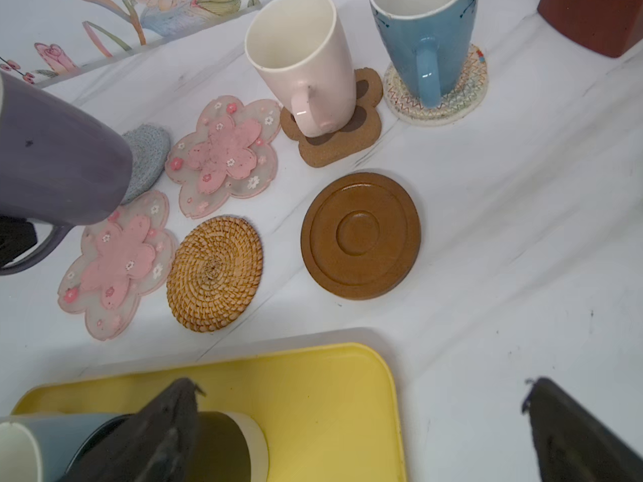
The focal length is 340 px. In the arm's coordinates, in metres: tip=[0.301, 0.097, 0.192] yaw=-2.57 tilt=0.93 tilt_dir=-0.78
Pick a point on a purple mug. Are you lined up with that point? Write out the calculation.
Purple mug: pixel (30, 150)
Spot straight below the gripper: (423, 380)
Gap right in the picture ≈ -0.215 m
Gap up in the picture ≈ 0.124 m
Picture right, in the arm's axes = (cos(yaw), sin(yaw)) = (cos(-2.57), sin(-2.57)) = (-0.841, -0.541)
Picture up, in the arm's axes = (-sin(yaw), cos(yaw)) = (0.541, -0.841)
Move = gap right * picture right + gap up * picture up = -0.215 * (-0.841, -0.541) + 0.124 * (0.541, -0.841) = (0.248, 0.012) m
Goal = tip + move = (0.301, 0.097) + (0.248, 0.012) = (0.549, 0.109) m
Distance to move = sqrt(0.248^2 + 0.012^2) = 0.248 m
Lined up (within 0.02 m)? 0.248 >= 0.02, so no
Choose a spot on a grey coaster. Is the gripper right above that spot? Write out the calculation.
Grey coaster: pixel (146, 155)
Spot straight below the gripper: (423, 380)
Gap right in the picture ≈ -0.323 m
Gap up in the picture ≈ 0.237 m
Picture right, in the arm's axes = (cos(yaw), sin(yaw)) = (cos(-2.57), sin(-2.57)) = (-0.841, -0.541)
Picture up, in the arm's axes = (-sin(yaw), cos(yaw)) = (0.541, -0.841)
Move = gap right * picture right + gap up * picture up = -0.323 * (-0.841, -0.541) + 0.237 * (0.541, -0.841) = (0.400, -0.025) m
Goal = tip + move = (0.301, 0.097) + (0.400, -0.025) = (0.701, 0.072) m
Distance to move = sqrt(0.400^2 + (-0.025)^2) = 0.401 m
Lined up (within 0.02 m)? 0.401 >= 0.02, so no
